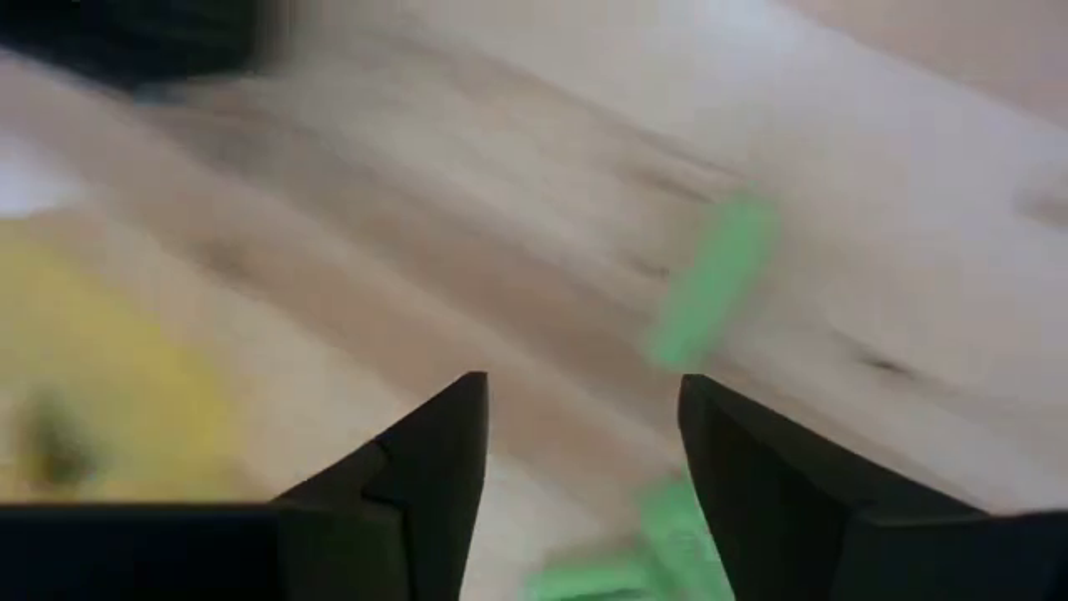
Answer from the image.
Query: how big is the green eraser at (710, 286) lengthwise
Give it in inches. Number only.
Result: 2.4
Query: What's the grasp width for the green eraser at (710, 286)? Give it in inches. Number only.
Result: 0.7
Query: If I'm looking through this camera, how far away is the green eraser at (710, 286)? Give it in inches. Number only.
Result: 6.8
